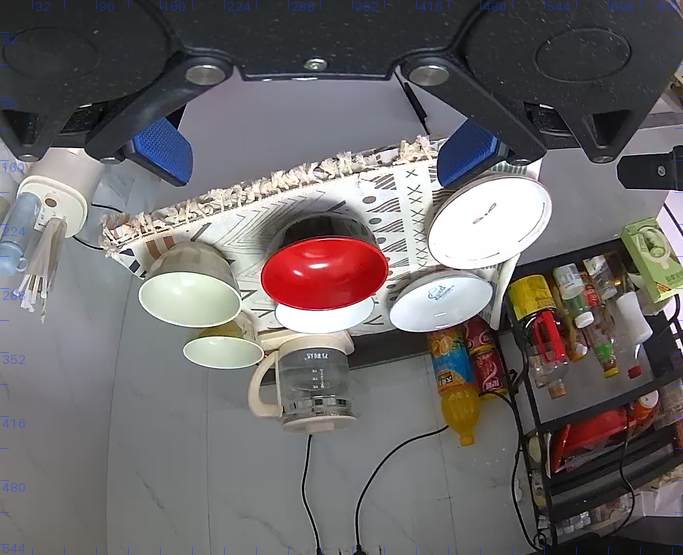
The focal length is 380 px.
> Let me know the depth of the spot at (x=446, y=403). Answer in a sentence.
The range from the camera to the spot at (x=446, y=403) is 73.7 cm.
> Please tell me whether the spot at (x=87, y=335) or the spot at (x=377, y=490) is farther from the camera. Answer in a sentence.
Between the spot at (x=87, y=335) and the spot at (x=377, y=490), the object deeper in the scene is the spot at (x=87, y=335).
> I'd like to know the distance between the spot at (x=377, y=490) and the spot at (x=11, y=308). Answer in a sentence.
Measured point to point, the spot at (x=377, y=490) and the spot at (x=11, y=308) are 104.7 cm apart.
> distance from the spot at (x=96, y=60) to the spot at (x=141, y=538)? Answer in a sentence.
Between the spot at (x=96, y=60) and the spot at (x=141, y=538), the distance is 119.5 cm.
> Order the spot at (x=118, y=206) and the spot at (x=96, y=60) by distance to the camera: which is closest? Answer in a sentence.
In this photo, of the spot at (x=118, y=206) and the spot at (x=96, y=60), the one closer to the camera is the spot at (x=96, y=60).
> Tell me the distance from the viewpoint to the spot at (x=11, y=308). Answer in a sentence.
The distance from the camera to the spot at (x=11, y=308) is 73.8 cm.
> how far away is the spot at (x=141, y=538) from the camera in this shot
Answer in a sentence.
The range from the camera to the spot at (x=141, y=538) is 78.0 cm.
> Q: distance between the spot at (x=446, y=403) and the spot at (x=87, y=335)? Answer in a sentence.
The straight-line distance between the spot at (x=446, y=403) and the spot at (x=87, y=335) is 107.8 cm.
